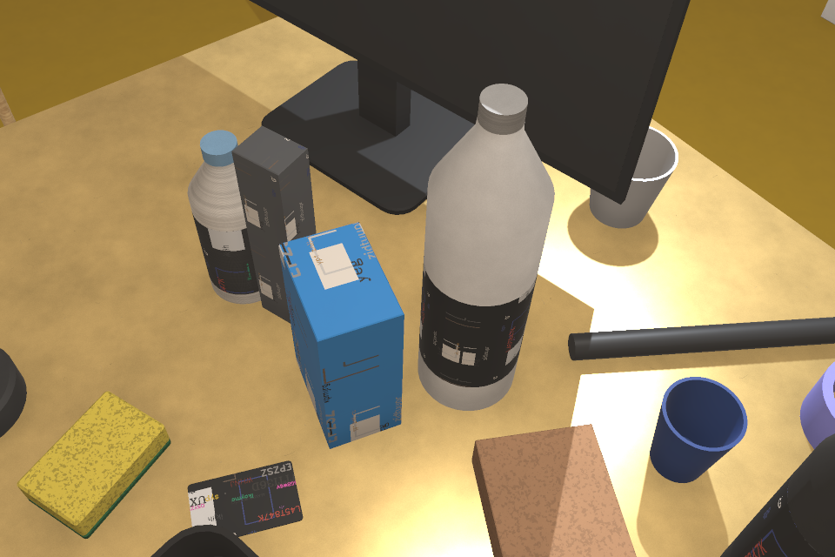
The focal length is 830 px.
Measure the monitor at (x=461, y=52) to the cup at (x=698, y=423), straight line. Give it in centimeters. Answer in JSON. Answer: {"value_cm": 39.1}
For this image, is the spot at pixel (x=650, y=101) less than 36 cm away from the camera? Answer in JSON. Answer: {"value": false}
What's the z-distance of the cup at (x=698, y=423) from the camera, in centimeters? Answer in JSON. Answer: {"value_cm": 69.6}
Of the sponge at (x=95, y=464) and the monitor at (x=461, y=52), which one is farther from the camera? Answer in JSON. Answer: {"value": "monitor"}
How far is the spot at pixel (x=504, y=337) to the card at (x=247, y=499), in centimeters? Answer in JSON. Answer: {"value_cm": 24.6}
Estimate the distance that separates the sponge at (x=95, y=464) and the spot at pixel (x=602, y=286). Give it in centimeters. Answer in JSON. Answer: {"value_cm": 48.8}
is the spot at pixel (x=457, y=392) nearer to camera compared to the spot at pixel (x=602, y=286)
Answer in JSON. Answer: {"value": true}
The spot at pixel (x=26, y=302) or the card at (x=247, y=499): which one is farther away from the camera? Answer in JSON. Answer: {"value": "spot at pixel (x=26, y=302)"}
